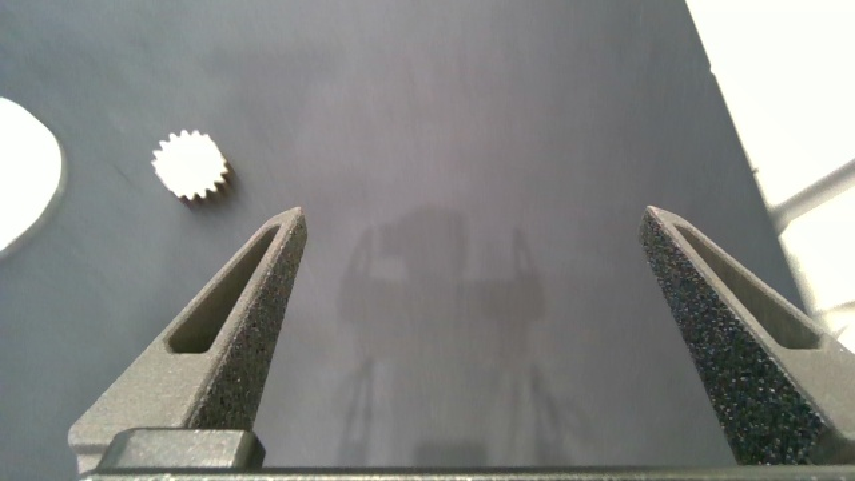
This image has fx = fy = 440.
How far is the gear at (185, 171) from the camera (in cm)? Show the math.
Actual span ~ 4.2 cm
Endpoints: (165, 186), (218, 148)
Span in pixels = sqrt((218 - 165)**2 + (186 - 148)**2) = 65 px
Depth = focal length * actual span / span in pixels = 440 * 4.2 / 65 = 28.4 cm
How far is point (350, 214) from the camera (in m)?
0.309
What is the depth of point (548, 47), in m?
0.376
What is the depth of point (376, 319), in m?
0.281
